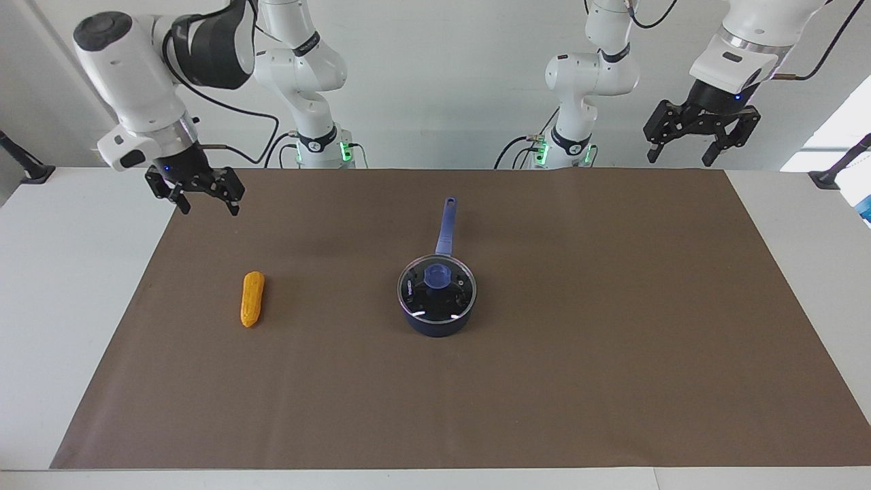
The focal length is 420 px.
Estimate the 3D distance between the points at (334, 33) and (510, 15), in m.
0.646
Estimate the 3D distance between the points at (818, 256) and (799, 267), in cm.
7.5
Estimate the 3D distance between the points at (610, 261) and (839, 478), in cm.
57.3
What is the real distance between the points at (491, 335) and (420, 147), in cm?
128.2
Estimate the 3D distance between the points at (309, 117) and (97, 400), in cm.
84.2
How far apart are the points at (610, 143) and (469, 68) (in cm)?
80.2
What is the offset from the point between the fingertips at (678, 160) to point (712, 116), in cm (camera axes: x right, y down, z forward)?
0.3, -4.8, -8.0
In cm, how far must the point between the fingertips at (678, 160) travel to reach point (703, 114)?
9.6
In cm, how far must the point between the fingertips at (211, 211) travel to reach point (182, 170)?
14.2
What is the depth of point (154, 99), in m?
0.564
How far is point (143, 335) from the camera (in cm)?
92.0
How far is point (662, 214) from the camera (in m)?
1.144
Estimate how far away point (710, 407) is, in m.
0.848
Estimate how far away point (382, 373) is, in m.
0.880
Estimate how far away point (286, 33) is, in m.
1.020
